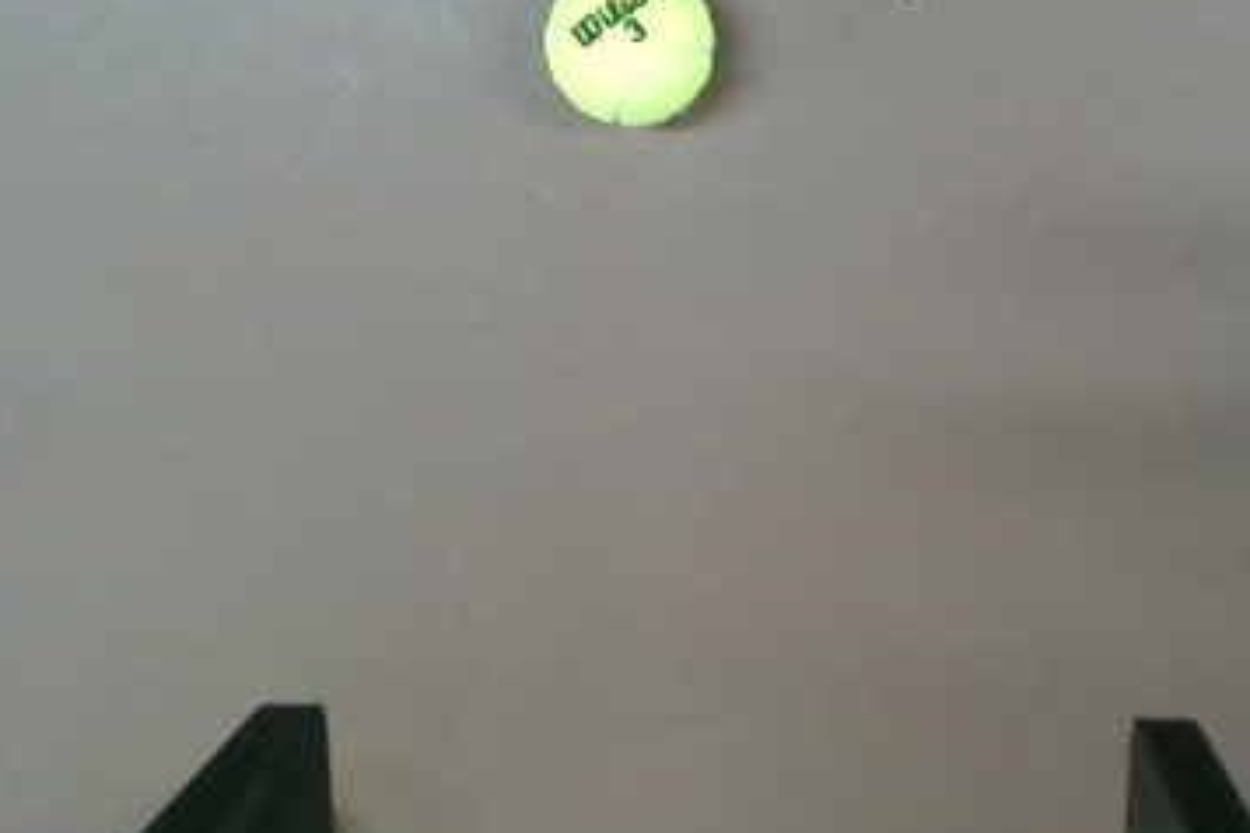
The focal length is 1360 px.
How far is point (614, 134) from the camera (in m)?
0.600
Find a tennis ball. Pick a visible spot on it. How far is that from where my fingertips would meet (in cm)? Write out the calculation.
Where the fingertips would meet: pixel (731, 794), depth ≈ 16.4 cm
Tennis ball: pixel (632, 22), depth ≈ 53.3 cm
Forward = object depth - fingertip depth = 53.3 - 16.4 = 36.9 cm
Right of the fingertips ≈ -6.2 cm
Down from the fingertips ≈ -16.4 cm
Total distance = √(forward² + right² + down²) = √(36.9² + (-6.2)² + (-16.4)²) = 40.9 cm
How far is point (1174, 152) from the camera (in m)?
0.602
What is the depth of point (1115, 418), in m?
0.620
